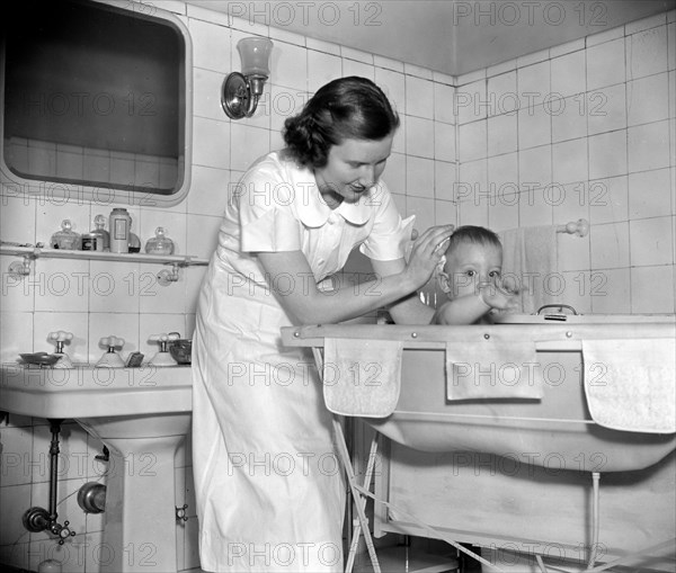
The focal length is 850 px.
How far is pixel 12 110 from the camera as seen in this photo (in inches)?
90.6

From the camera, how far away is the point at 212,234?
262cm

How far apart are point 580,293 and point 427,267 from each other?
1.34 m

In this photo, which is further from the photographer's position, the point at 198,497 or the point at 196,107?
the point at 196,107

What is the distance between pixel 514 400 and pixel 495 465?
0.40 m

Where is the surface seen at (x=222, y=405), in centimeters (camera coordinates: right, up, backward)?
(-25, -26, -182)

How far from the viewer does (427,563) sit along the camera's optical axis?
2.62 metres

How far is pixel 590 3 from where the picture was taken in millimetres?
2771

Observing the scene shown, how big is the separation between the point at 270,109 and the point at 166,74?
1.23ft

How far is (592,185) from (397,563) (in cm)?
140

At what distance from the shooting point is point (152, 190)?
2.50m

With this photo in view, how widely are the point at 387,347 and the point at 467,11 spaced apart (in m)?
1.76

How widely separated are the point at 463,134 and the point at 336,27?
74 cm

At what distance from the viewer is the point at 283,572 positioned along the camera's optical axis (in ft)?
5.60

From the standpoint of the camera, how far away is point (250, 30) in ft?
9.02

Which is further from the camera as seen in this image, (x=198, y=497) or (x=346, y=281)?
(x=346, y=281)

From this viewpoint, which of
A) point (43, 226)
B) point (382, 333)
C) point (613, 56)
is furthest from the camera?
point (613, 56)

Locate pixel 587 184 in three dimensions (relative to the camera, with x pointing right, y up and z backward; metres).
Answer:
(0.84, 0.35, -2.88)

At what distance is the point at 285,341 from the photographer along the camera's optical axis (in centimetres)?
171

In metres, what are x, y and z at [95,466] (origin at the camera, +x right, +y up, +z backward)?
(-0.70, -0.52, -2.44)

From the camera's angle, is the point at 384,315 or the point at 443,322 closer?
the point at 443,322

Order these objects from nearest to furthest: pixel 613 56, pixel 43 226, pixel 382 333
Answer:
1. pixel 382 333
2. pixel 43 226
3. pixel 613 56

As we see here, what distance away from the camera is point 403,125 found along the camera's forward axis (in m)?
3.19
